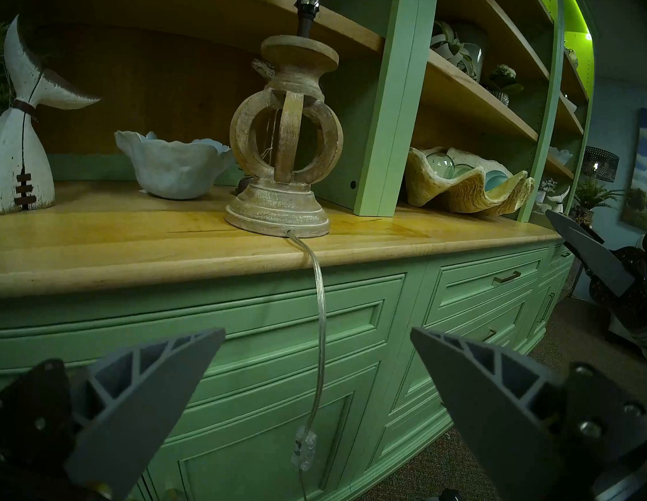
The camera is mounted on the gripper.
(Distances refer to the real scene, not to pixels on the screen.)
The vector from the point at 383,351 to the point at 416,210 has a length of 41.0 centimetres.
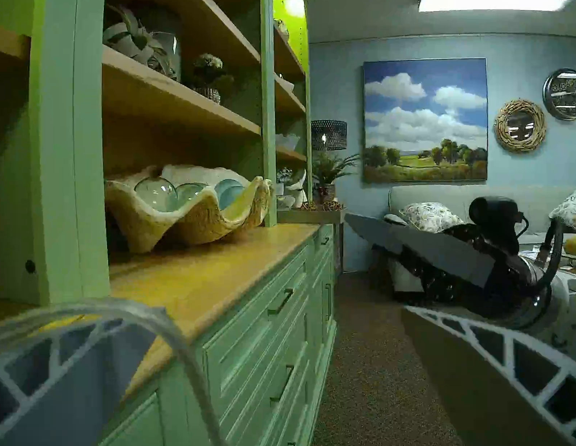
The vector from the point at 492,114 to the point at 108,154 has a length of 359.6 centimetres.
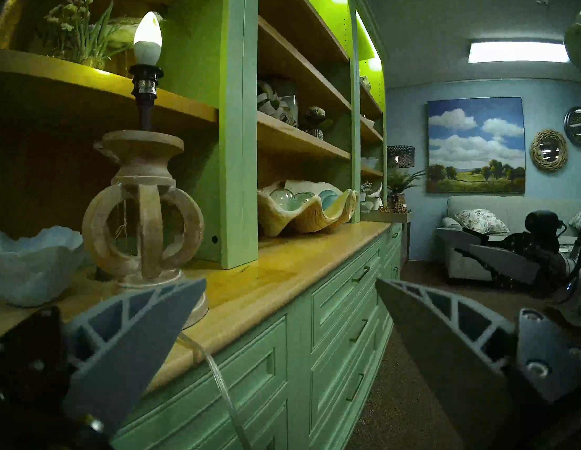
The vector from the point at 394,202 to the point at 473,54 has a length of 180.3 centimetres.
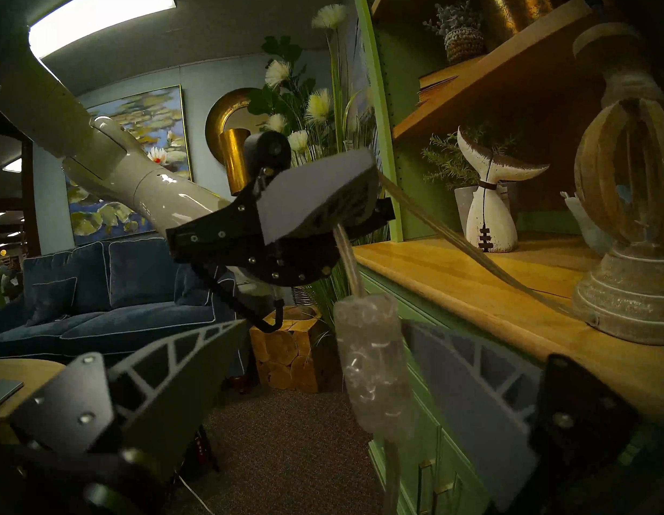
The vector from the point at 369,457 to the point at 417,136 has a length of 109.4 centimetres.
